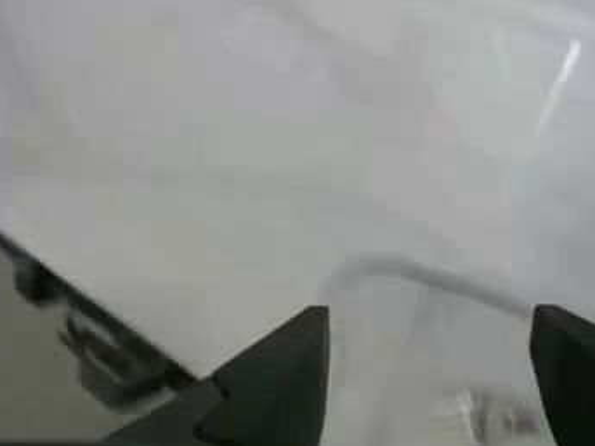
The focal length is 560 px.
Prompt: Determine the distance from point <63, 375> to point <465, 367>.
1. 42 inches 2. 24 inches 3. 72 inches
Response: 3

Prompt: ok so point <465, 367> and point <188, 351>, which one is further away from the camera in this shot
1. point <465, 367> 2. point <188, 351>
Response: 2

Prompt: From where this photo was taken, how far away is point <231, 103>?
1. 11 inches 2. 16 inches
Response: 2

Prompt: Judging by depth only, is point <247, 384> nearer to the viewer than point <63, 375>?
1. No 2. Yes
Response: 2

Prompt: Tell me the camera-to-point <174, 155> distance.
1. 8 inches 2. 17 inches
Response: 2

